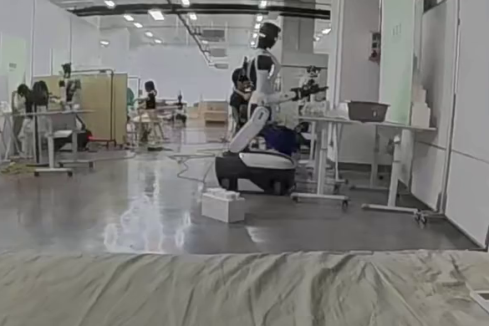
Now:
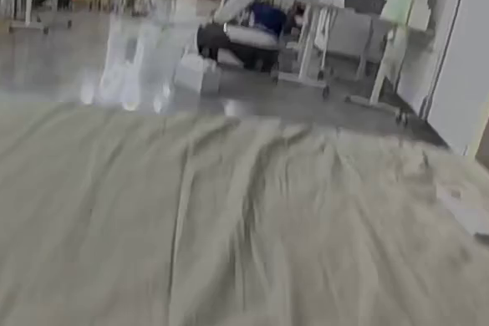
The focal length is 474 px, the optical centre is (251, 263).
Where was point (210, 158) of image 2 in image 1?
[271, 297]
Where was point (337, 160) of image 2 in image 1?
[379, 282]
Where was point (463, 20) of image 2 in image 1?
[461, 114]
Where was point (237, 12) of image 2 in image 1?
[250, 140]
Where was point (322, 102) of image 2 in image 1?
[342, 215]
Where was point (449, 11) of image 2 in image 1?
[447, 105]
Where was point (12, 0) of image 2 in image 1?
[33, 145]
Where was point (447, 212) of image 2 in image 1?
[483, 312]
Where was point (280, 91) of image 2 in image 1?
[301, 210]
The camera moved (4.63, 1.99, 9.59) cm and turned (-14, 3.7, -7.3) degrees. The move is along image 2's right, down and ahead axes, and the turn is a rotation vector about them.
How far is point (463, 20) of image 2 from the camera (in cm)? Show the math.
Same point in image 1: (461, 114)
Lens distortion: too large to triangulate
Depth by eye: about 266.7 cm
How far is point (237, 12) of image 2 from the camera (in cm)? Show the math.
Same point in image 1: (250, 140)
Lens distortion: too large to triangulate
Depth by eye: about 362.1 cm
